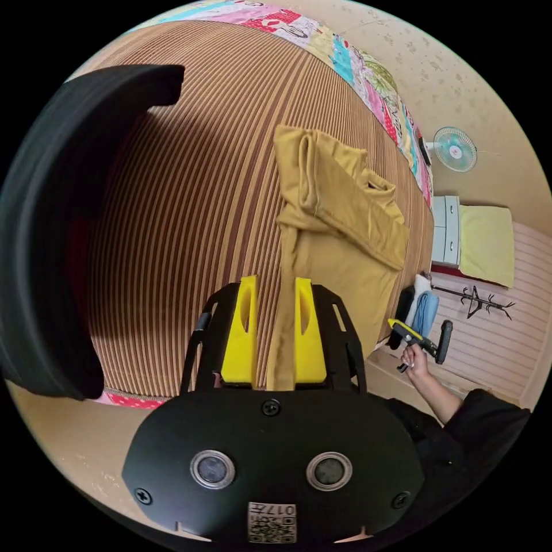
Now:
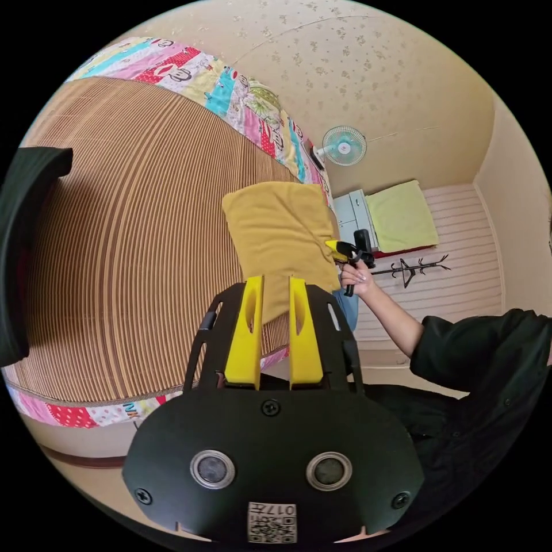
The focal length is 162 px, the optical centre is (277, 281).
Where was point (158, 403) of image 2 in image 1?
hidden
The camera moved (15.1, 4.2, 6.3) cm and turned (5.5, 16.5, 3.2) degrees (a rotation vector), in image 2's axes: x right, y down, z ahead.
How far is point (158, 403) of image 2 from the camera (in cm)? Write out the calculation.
In image 1: hidden, so can't triangulate
Estimated depth ≈ 23.8 cm
